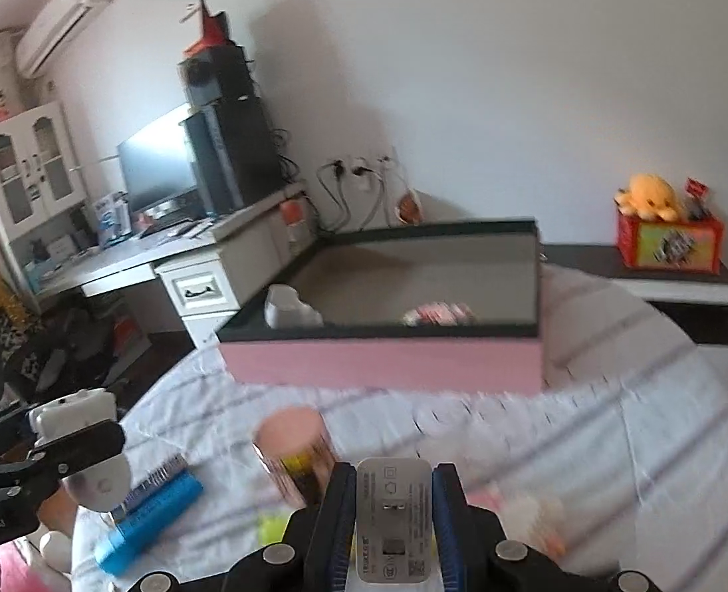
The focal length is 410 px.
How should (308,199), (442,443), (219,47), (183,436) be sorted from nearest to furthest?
(442,443) → (183,436) → (219,47) → (308,199)

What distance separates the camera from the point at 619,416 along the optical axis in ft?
0.735

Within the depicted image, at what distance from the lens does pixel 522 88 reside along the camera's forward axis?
110.6 centimetres

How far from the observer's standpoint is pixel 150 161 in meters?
1.526

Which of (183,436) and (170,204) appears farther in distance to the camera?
(170,204)

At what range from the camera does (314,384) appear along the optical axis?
34.2 cm

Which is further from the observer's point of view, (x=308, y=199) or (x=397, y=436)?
(x=308, y=199)

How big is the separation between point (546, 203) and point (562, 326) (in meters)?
1.065

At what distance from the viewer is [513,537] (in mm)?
152

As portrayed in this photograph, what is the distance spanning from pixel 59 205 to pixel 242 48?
1462 millimetres

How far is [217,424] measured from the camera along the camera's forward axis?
32.5 cm

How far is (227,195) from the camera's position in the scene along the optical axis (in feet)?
4.167

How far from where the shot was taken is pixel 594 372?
0.269m

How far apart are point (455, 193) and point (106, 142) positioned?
1810 mm

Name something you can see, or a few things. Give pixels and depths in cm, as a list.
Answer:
- pink box (386, 363): 30.3 cm
- striped bedspread (632, 449): 19.7 cm
- white charger (393, 525): 10.2 cm
- blue brush (153, 515): 22.8 cm
- pink-lidded jar (293, 449): 21.5 cm

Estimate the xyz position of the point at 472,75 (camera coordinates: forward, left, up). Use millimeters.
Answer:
(1145, -323, 720)

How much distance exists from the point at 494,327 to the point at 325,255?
32.3 cm

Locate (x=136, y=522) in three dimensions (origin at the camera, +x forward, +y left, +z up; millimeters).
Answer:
(223, 165, -149)
